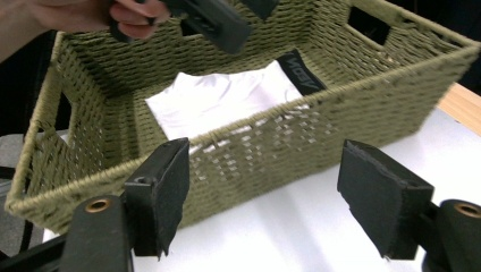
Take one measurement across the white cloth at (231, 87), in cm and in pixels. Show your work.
Real span ≈ 20.4 cm
Edge pixels: (154, 117), (282, 69)
Span in the image = √((282 - 154)² + (117 - 69)²) = 137 px
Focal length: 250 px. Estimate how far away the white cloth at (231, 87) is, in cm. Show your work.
Depth = focal length × real span / span in the image = 250 × 20.4 / 137 = 37.2 cm
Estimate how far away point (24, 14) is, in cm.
20.3
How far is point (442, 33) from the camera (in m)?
0.24
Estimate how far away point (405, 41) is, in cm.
27.6
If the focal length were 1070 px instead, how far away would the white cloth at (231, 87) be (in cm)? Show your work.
Depth = focal length × real span / span in the image = 1070 × 20.4 / 137 = 159.3 cm
